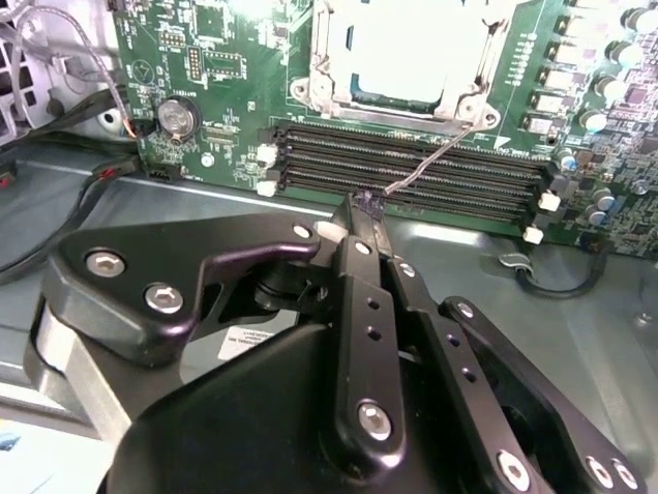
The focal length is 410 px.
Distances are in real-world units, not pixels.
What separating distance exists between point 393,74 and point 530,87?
63 millimetres

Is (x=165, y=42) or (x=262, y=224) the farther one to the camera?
(x=165, y=42)

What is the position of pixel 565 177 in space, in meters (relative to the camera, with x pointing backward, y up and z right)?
(-0.191, 0.033, 0.111)

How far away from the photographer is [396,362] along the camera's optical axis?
7.7 cm

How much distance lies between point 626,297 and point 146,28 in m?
0.272

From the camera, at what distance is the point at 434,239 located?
0.761ft

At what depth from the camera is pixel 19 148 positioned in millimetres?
259

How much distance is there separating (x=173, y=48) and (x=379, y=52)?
104mm

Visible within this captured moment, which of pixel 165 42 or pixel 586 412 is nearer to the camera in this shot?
pixel 586 412

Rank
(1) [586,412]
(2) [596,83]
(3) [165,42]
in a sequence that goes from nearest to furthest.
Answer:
(1) [586,412] → (2) [596,83] → (3) [165,42]

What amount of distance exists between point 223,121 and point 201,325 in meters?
0.156

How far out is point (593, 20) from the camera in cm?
16.4

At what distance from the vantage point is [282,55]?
19.6 centimetres

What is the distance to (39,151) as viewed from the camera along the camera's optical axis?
10.23 inches

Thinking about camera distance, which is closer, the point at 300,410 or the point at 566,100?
the point at 300,410

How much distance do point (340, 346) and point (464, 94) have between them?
154 mm

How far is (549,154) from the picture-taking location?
0.202m

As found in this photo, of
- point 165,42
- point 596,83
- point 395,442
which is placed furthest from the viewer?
point 165,42

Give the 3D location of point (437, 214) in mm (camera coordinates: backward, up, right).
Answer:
(-233, 18, 61)

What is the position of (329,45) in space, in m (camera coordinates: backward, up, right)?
(-0.184, 0.091, 0.000)

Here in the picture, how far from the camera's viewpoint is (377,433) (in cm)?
6.1

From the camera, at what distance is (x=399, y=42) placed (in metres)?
0.177

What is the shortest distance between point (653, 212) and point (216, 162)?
9.36 inches
